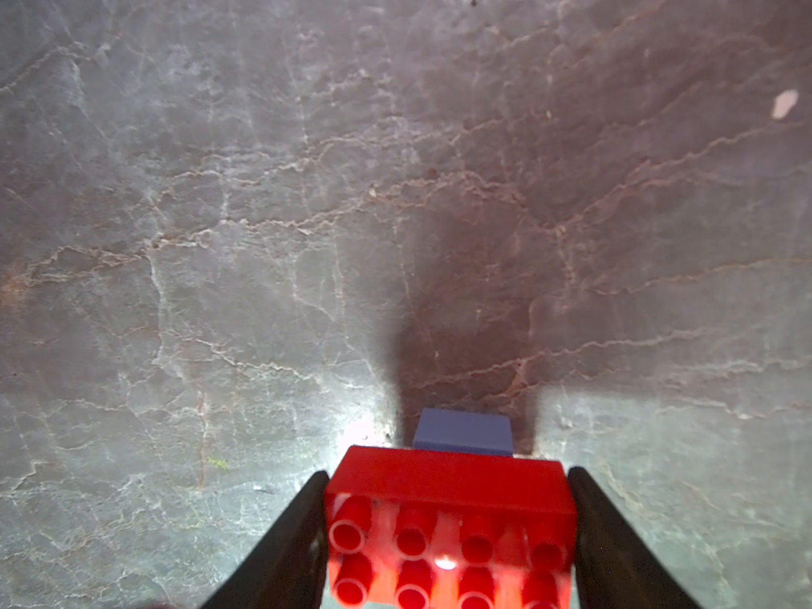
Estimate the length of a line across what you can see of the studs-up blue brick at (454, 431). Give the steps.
Real size ≈ 3.1 cm
Opposite edges: (417, 428), (512, 436)
Size in the image = √((512 − 417)² + (436 − 428)²) = 95 px
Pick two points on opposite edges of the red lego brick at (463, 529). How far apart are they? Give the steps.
Real size ≈ 5.9 cm
Opposite edges: (328, 526), (576, 533)
Size in the image = √((576 − 328)² + (533 − 526)²) = 248 px
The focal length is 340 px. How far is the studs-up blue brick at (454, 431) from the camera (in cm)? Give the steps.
Depth = focal length × real size ÷ size in the image = 340 × 3.1 ÷ 95 = 11.1 cm
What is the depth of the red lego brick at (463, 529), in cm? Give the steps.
Depth = focal length × real size ÷ size in the image = 340 × 5.9 ÷ 248 = 8.1 cm
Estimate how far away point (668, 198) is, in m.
0.105
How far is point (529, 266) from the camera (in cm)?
11.3
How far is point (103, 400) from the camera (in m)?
0.138
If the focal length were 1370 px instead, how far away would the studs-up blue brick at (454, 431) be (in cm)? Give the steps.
Depth = focal length × real size ÷ size in the image = 1370 × 3.1 ÷ 95 = 44.7 cm
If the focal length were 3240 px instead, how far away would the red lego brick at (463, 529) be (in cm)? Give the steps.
Depth = focal length × real size ÷ size in the image = 3240 × 5.9 ÷ 248 = 77.1 cm
